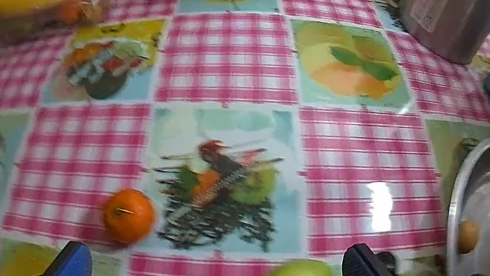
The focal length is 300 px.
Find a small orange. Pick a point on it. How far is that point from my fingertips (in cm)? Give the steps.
Where the fingertips would meet: pixel (214, 233), depth ≈ 13.1 cm
Small orange: pixel (128, 211), depth ≈ 17.9 cm
Forward = object depth - fingertip depth = 17.9 - 13.1 = 4.8 cm
Right of the fingertips ≈ -5.2 cm
Down from the fingertips ≈ 0.0 cm
Distance = √(forward² + right² + down²) = √(4.8² + (-5.2)² + 0.0²) = 7.1 cm
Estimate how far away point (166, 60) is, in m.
0.271
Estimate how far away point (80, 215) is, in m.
0.208
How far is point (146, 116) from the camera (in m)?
0.244
